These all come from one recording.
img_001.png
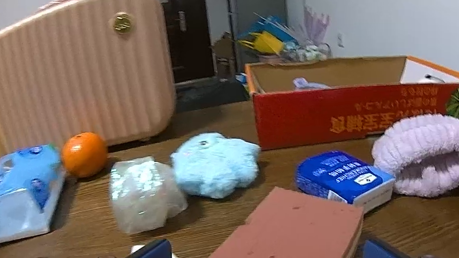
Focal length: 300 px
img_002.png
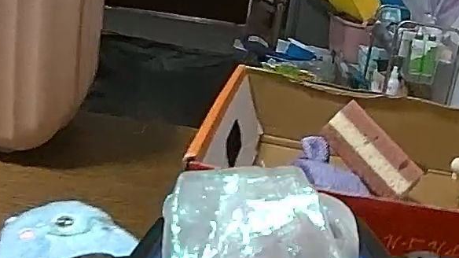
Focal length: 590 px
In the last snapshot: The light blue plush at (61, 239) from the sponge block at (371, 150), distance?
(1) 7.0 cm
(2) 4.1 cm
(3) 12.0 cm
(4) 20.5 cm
4

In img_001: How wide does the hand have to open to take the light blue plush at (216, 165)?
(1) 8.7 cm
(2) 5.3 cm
1

